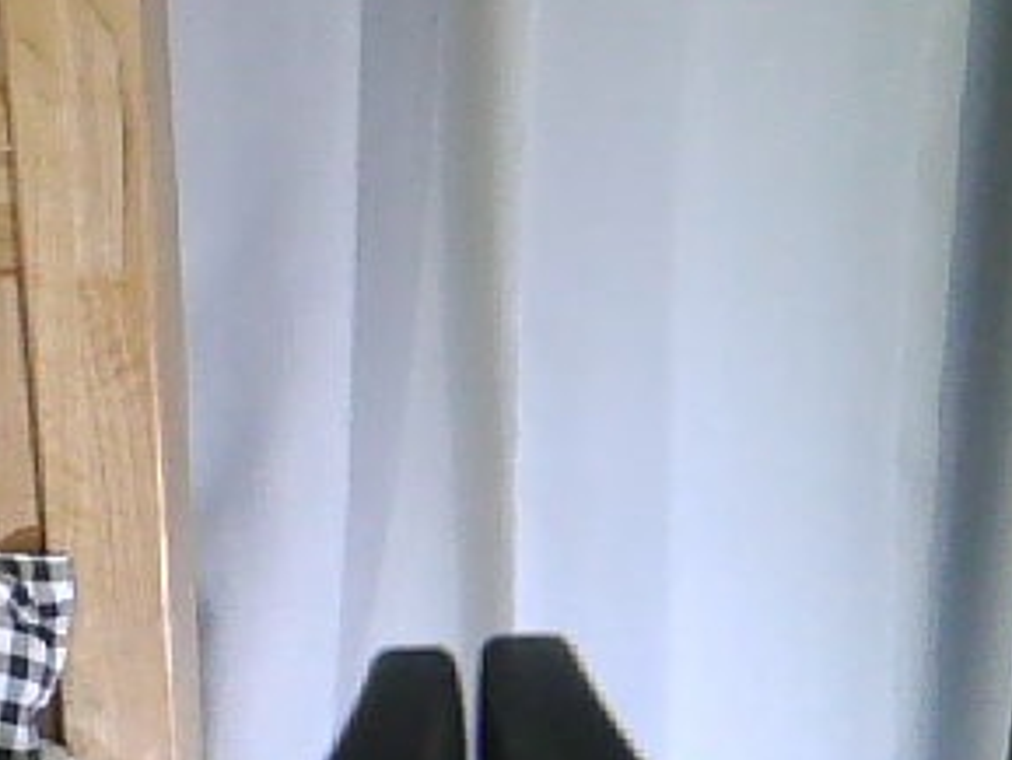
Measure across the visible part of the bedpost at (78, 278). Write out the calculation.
Physical size ≈ 7.2 cm
Endpoints: (24, 283), (178, 271)
Apparent size = √((178 − 24)² + (283 − 271)²) = 154 px
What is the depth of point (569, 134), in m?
0.85
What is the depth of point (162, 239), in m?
0.81
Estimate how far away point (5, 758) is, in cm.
83.6
